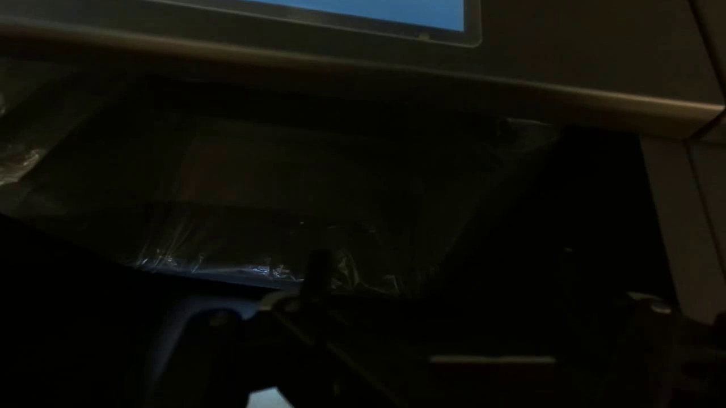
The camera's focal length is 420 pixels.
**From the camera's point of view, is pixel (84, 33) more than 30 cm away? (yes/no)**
no

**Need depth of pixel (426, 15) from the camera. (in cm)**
The camera is 17 cm from pixel (426, 15).

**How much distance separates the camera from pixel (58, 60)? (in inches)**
The depth is 6 in.

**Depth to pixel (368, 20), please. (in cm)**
Its depth is about 16 cm.

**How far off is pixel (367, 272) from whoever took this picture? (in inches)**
It's about 20 in away.

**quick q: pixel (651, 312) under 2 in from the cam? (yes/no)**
no

